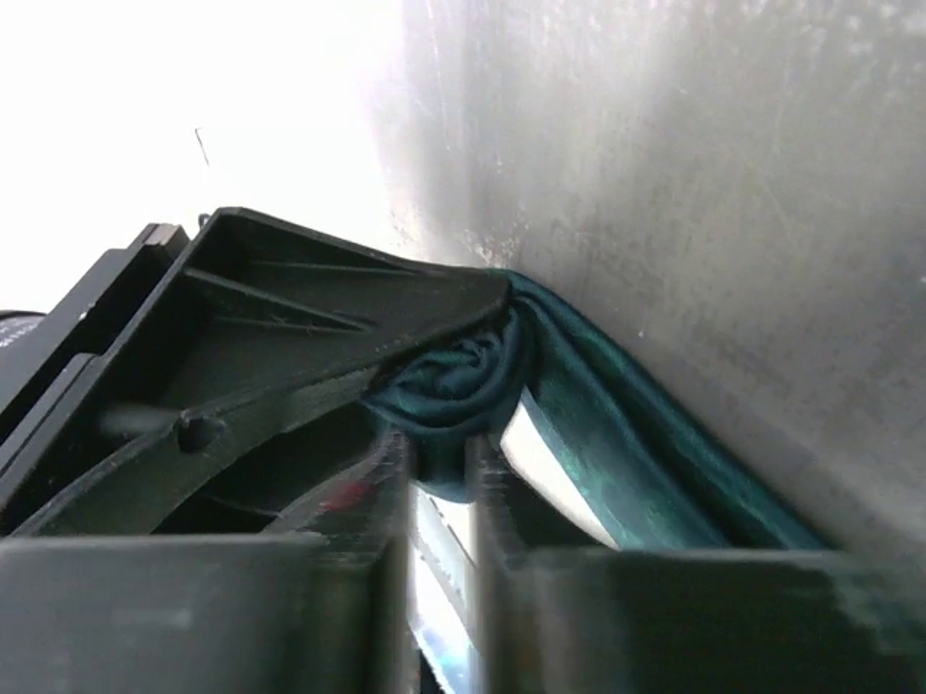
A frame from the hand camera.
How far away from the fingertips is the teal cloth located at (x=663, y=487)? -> Around 2.2 inches, I'd say.
